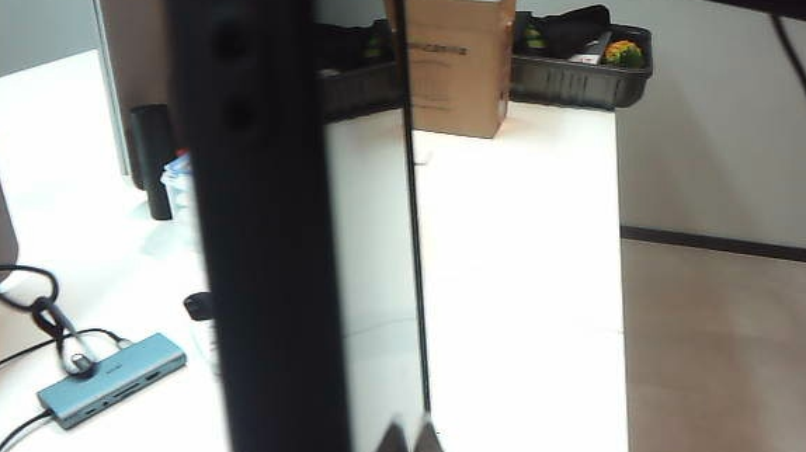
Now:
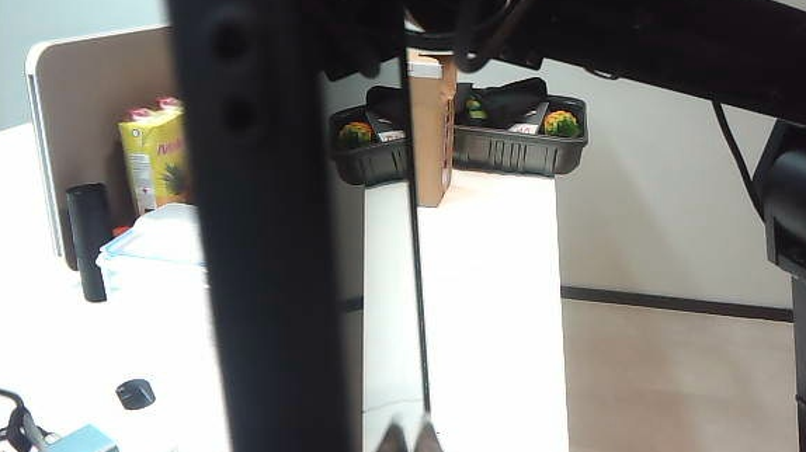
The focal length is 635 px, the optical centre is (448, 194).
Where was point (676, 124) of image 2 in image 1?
[748, 57]
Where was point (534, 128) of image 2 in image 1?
[595, 58]
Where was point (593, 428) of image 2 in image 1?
[644, 365]
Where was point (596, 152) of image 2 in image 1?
[661, 84]
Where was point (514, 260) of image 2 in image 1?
[572, 192]
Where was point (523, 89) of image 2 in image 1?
[583, 17]
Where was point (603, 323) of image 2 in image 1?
[658, 263]
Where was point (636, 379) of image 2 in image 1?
[690, 320]
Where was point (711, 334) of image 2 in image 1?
[771, 278]
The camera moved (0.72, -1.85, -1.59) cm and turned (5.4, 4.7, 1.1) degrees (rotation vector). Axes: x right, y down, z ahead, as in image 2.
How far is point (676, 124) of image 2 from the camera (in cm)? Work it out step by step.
Match in image 1: (748, 57)
Lens distortion: small
Corrected for the turn = (748, 57) rotated by (-5.4, -4.7, -1.1) degrees = (680, 117)
Disparity in y = 117 - 124 = -7 px, too small to triangulate
Depth by eye ~ 220.1 cm
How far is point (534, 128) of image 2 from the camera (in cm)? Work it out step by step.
Match in image 1: (595, 58)
Lens distortion: small
Corrected for the turn = (595, 58) rotated by (-5.4, -4.7, -1.1) degrees = (537, 119)
Disparity in y = 119 - 128 = -9 px, too small to triangulate
Depth by eye ~ 162.9 cm
